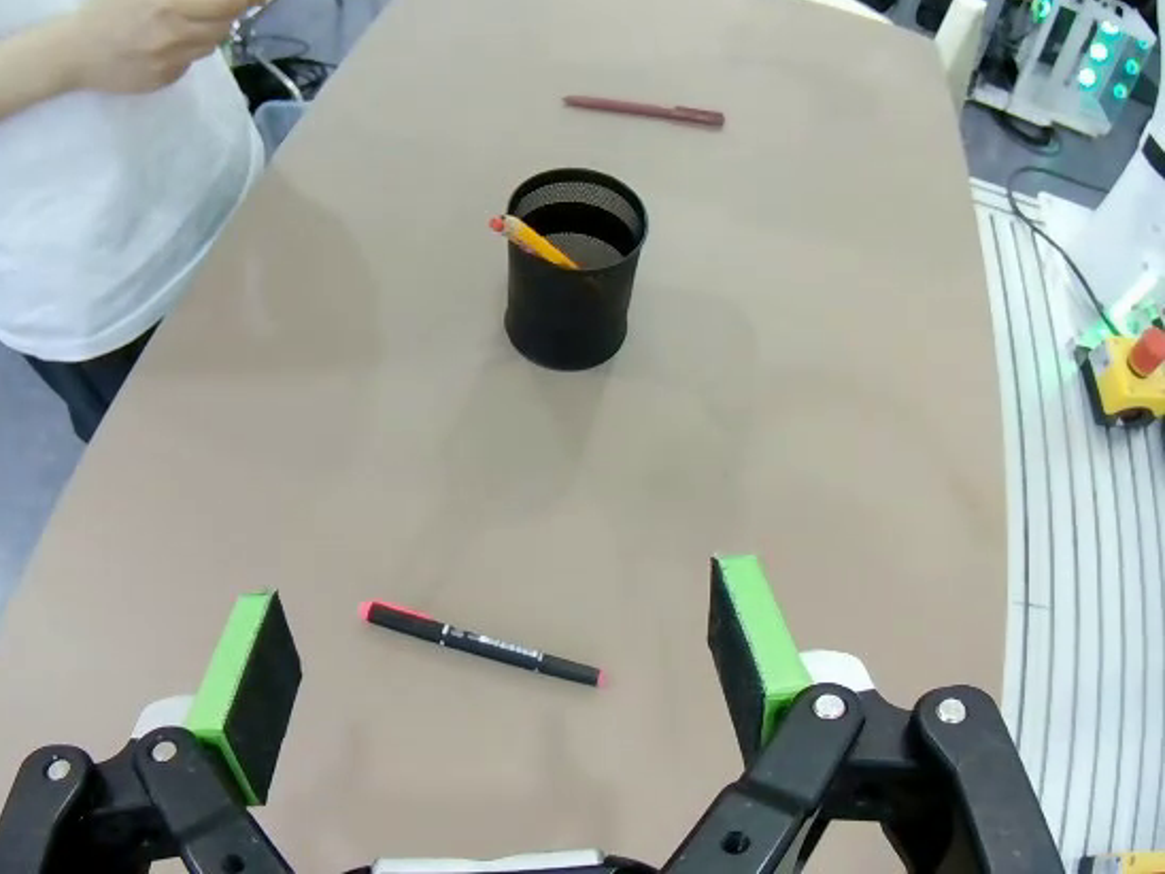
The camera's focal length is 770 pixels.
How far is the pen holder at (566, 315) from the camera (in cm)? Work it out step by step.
Actual size: about 12.6 cm
Edge pixels: (574, 369), (578, 169)
Size in pixels = sqrt((578 - 574)^2 + (369 - 169)^2) = 200 px
Depth = focal length * actual size / size in pixels = 770 * 12.6 / 200 = 48.5 cm
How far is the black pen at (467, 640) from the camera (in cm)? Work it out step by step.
Actual size: about 13.6 cm
Edge pixels: (362, 608), (603, 682)
Size in pixels = sqrt((603 - 362)^2 + (682 - 608)^2) = 252 px
Depth = focal length * actual size / size in pixels = 770 * 13.6 / 252 = 41.6 cm
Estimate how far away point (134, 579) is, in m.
0.424
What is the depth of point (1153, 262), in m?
0.586
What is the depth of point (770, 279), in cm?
53.5
